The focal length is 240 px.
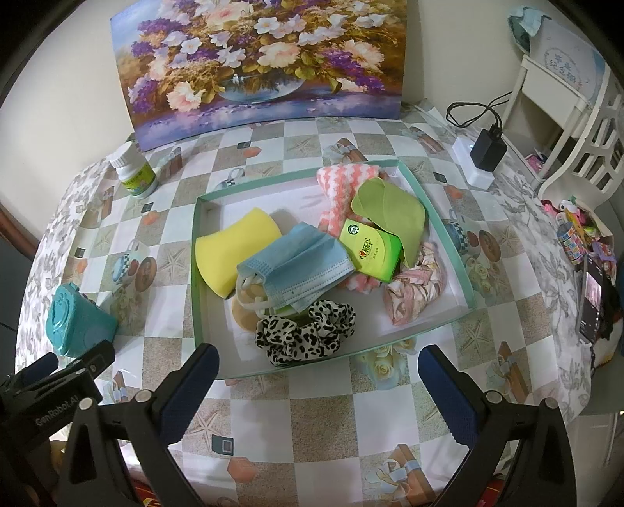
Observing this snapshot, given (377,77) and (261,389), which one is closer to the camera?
(261,389)

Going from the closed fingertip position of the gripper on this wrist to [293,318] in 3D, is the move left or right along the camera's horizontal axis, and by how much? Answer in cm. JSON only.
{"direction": "left", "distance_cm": 2.2}

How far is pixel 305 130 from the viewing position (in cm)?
39.3

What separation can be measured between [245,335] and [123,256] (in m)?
0.258

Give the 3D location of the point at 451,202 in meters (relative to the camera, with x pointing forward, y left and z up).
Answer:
(0.319, -0.210, 0.113)

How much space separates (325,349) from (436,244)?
0.634ft

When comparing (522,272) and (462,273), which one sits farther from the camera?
(522,272)

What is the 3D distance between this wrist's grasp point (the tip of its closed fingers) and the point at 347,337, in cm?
11.7

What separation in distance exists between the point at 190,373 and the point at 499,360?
1.055 feet

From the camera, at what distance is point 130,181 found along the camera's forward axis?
0.968 feet

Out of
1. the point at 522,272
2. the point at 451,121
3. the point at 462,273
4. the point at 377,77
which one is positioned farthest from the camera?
the point at 451,121

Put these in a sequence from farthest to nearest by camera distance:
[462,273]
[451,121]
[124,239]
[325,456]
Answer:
1. [451,121]
2. [124,239]
3. [462,273]
4. [325,456]

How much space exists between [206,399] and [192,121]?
0.518m

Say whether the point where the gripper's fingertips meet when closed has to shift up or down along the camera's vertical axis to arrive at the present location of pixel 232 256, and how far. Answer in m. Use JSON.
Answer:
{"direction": "up", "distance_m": 0.057}

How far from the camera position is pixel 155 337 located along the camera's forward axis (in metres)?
0.242

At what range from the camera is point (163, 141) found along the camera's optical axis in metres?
0.407

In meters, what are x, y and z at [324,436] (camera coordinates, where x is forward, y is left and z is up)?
(0.196, -0.008, -0.157)

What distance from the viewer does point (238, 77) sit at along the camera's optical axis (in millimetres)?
329

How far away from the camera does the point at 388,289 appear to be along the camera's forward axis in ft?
0.822

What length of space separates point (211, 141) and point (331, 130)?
24.0 cm

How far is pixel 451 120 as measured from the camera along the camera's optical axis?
1.406 feet

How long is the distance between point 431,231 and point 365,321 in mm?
148

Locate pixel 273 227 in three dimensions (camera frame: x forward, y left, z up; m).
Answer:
(0.261, 0.047, 0.053)

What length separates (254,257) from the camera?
0.217 metres

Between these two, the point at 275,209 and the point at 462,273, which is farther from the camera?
the point at 275,209

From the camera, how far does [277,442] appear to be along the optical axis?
192mm

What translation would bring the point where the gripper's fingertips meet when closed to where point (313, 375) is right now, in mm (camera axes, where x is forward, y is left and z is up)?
(97, 4, -65)
